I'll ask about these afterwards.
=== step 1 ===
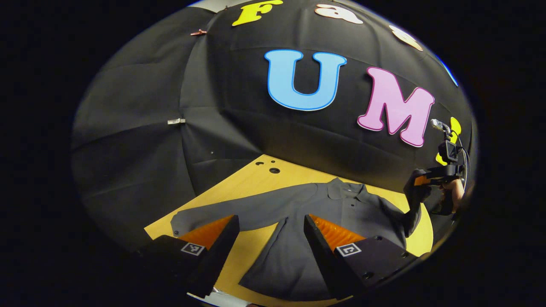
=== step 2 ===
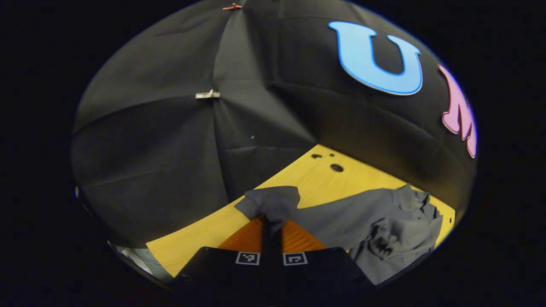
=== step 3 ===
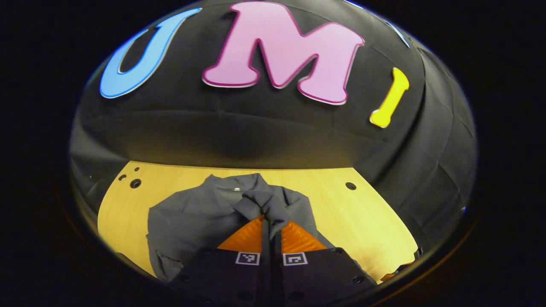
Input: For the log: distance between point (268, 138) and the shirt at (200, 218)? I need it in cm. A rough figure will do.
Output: Best guess: 31cm.
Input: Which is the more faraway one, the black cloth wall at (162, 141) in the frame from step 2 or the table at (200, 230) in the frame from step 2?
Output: The black cloth wall is the farther one.
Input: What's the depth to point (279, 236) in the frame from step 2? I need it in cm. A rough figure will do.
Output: It's roughly 10cm from the lens.
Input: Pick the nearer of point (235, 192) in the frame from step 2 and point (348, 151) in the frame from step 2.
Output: That's point (348, 151) in the frame from step 2.
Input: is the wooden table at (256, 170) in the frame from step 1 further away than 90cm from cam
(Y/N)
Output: N
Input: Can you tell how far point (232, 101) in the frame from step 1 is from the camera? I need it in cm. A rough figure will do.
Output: Point (232, 101) in the frame from step 1 sits about 64cm away.
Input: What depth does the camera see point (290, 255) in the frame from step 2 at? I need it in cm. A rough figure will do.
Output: 7cm from the camera.
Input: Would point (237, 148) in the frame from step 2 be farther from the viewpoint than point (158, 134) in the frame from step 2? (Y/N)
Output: Y
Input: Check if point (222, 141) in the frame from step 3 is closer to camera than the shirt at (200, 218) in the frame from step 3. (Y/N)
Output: N
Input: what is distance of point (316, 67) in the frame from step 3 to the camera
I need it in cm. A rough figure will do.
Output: Roughly 23cm from the viewpoint.
